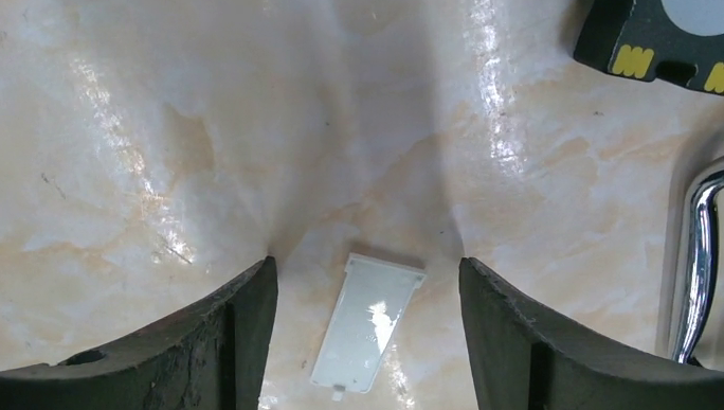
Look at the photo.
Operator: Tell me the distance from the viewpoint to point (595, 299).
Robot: around 162mm
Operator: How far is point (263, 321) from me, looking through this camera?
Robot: around 129mm
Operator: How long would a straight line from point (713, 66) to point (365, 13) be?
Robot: around 86mm
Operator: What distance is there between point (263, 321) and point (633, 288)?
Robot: around 130mm
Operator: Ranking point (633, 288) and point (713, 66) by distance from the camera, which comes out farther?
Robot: point (633, 288)
